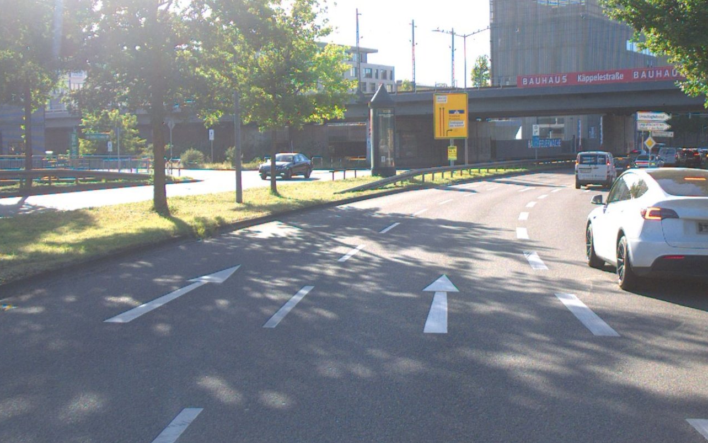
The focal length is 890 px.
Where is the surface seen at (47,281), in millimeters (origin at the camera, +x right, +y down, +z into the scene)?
(-3840, 706, 11613)

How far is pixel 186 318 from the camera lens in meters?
9.44

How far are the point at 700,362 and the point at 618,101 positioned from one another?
69.8 meters

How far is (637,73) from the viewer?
70.0 meters

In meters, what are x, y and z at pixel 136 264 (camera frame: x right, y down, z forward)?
(-3.32, 0.62, 14.02)

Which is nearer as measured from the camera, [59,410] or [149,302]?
[59,410]

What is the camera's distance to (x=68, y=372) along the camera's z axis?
22.9 feet

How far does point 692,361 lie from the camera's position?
7457mm

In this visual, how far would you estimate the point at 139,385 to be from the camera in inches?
261

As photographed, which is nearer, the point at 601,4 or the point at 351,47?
the point at 601,4

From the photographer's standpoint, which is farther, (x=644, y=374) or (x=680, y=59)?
(x=680, y=59)

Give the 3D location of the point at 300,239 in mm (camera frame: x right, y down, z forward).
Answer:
(-1103, 348, 18829)

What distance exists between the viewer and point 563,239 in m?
20.0

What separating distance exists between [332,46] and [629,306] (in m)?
25.2

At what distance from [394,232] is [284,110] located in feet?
38.5

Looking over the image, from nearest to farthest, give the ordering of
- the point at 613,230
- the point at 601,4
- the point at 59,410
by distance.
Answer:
1. the point at 59,410
2. the point at 613,230
3. the point at 601,4

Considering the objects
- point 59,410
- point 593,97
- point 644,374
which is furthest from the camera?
point 593,97

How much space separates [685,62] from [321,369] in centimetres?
1532

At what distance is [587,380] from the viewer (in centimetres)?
675

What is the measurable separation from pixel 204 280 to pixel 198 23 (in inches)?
437

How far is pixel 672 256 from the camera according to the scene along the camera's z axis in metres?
10.6

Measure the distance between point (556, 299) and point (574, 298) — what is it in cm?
22

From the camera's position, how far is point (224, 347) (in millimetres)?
8027
